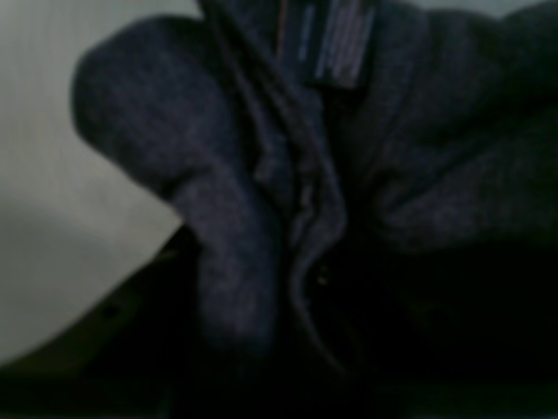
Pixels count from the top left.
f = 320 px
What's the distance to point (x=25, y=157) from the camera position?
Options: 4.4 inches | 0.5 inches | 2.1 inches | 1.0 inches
4.4 inches

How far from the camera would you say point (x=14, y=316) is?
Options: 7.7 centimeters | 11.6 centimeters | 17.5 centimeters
11.6 centimeters

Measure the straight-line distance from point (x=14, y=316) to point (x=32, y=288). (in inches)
0.5 inches

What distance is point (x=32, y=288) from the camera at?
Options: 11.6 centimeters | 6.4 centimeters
11.6 centimeters

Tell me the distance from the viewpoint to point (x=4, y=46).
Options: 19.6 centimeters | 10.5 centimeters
10.5 centimeters

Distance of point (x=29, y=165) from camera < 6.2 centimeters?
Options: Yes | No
No

